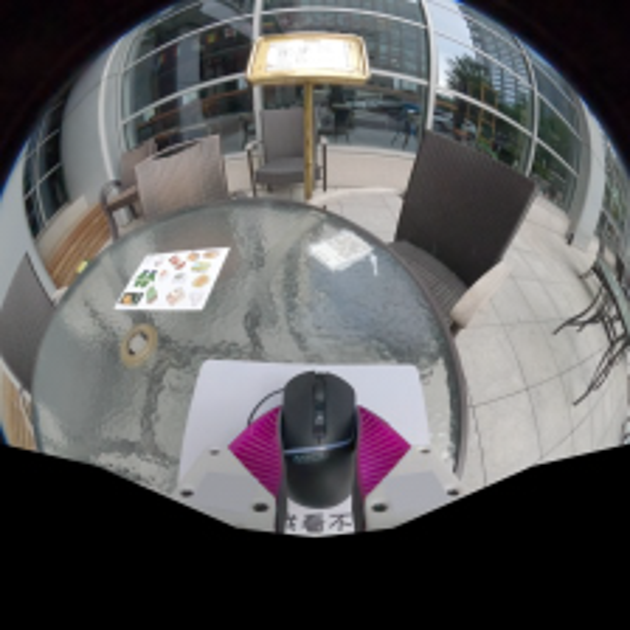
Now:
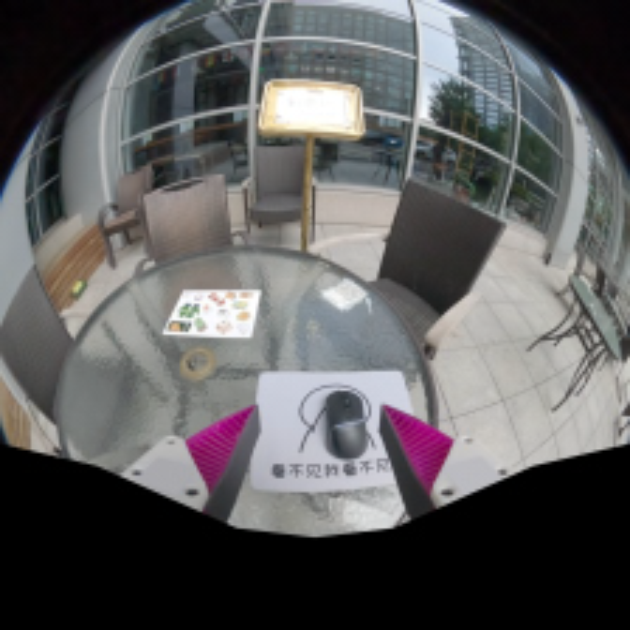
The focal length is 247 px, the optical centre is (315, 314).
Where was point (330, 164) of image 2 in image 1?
[346, 131]
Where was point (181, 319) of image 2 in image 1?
[134, 289]
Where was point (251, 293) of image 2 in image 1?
[218, 252]
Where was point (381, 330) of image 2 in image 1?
[389, 300]
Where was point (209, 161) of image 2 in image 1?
[217, 131]
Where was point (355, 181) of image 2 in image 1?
[371, 144]
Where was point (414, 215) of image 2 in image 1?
[435, 168]
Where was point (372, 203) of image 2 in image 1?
[390, 167]
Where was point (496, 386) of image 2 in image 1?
[521, 372]
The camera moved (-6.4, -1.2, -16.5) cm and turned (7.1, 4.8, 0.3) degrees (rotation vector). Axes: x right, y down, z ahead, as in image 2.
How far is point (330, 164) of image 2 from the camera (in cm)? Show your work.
Match in image 1: (346, 131)
Lens distortion: too large to triangulate
Depth ≈ 251.2 cm
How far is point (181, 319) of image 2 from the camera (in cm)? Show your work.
Match in image 1: (134, 289)
Lens distortion: too large to triangulate
Depth ≈ 51.7 cm
